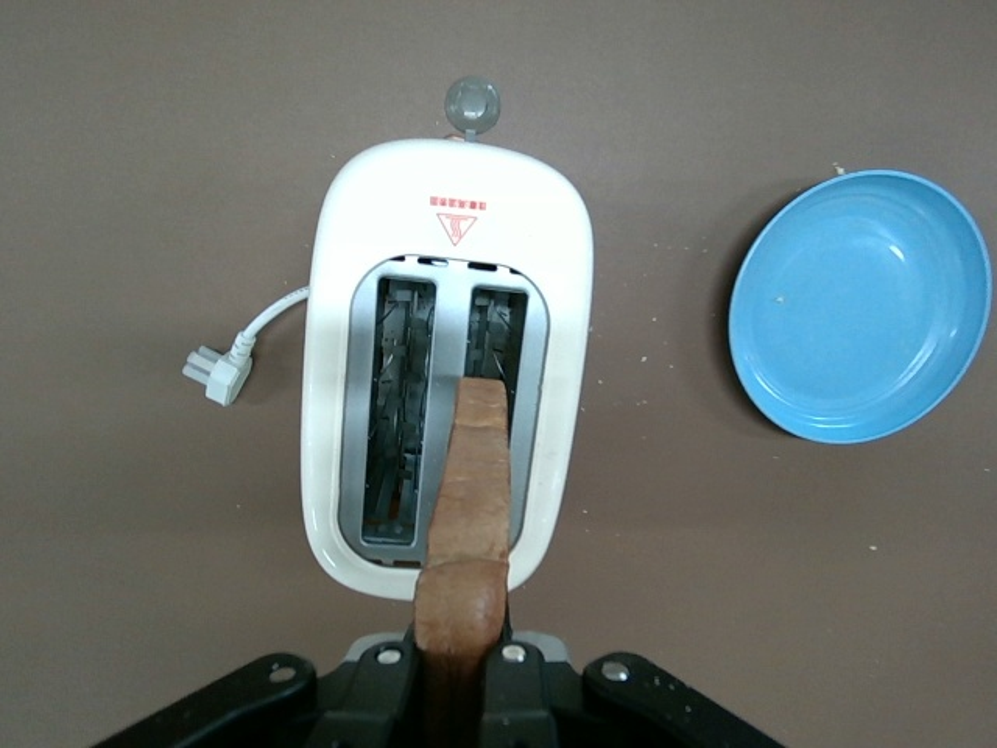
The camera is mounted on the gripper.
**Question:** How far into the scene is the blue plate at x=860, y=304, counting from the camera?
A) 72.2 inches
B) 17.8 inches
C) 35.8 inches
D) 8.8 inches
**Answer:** B) 17.8 inches

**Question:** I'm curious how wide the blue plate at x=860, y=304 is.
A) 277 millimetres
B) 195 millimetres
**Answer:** B) 195 millimetres

